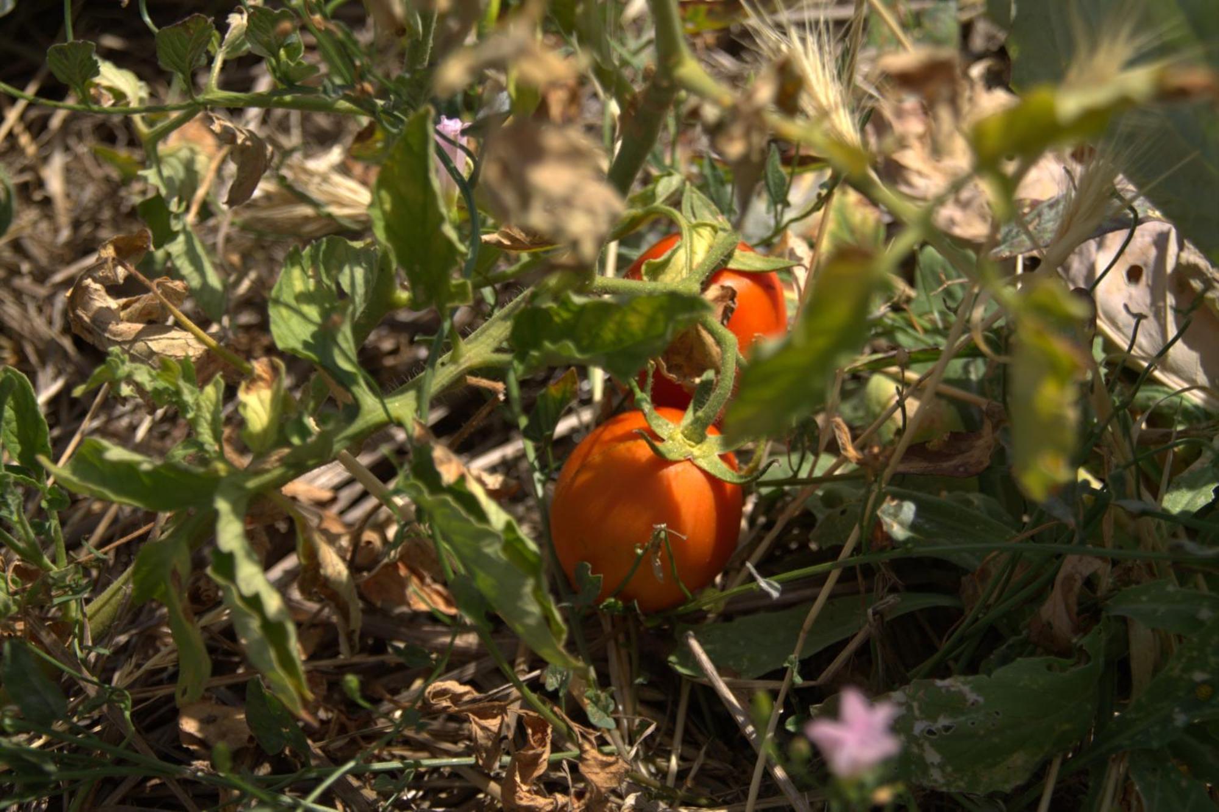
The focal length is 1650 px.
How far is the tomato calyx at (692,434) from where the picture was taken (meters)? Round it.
~0.52 m
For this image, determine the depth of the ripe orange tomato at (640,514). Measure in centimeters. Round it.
~52 cm
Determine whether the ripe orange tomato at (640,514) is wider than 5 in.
no
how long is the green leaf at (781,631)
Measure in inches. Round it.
~4 in
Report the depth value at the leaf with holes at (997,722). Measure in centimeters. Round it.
~49 cm
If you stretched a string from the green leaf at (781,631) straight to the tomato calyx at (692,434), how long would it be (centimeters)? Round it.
~8 cm
